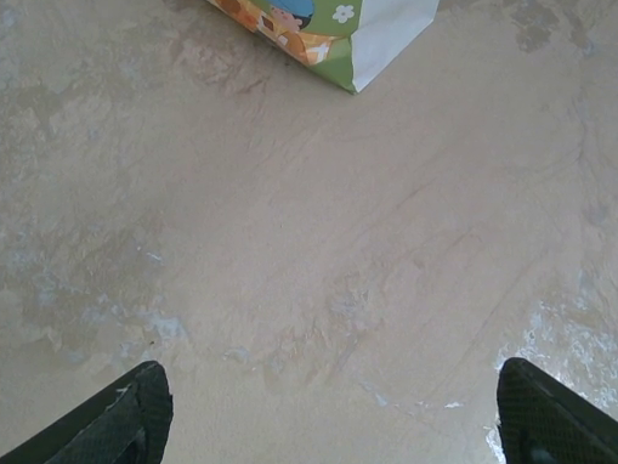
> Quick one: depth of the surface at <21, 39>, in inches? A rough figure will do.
13 inches from the camera.
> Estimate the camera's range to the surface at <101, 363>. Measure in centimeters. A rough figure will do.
27 centimeters from the camera.
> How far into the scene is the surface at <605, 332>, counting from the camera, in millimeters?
Roughly 308 millimeters from the viewpoint.
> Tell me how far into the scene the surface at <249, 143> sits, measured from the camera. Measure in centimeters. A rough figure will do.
It's roughly 33 centimeters from the lens.
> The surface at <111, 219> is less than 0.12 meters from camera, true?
nope
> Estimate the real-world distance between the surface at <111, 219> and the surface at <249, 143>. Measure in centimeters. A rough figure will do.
Around 10 centimeters.
